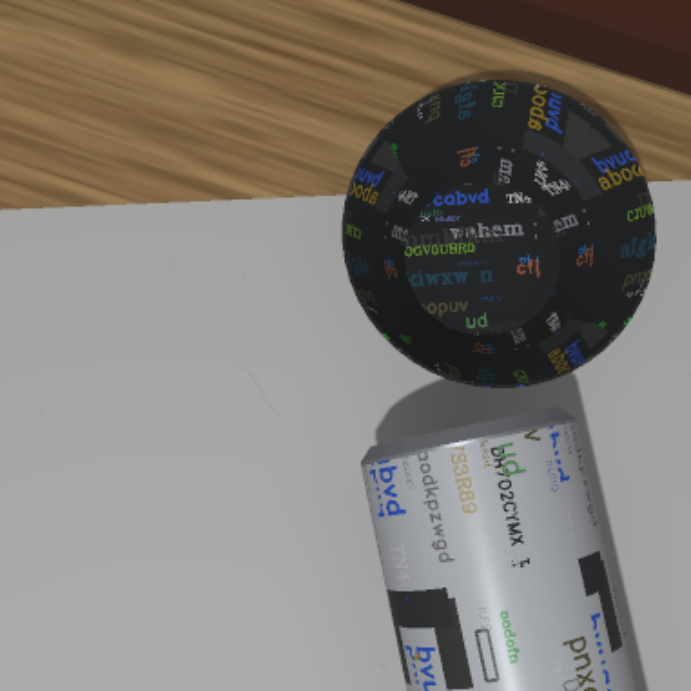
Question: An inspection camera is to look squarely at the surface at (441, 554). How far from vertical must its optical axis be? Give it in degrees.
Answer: approx. 29°

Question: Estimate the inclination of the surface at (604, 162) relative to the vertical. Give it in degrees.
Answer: approx. 25°

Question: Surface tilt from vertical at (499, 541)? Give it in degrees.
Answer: approx. 89°

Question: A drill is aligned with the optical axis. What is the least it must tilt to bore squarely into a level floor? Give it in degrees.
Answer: approx. 6°

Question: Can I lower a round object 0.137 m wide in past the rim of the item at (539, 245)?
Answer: nope

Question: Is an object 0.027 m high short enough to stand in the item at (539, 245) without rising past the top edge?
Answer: yep

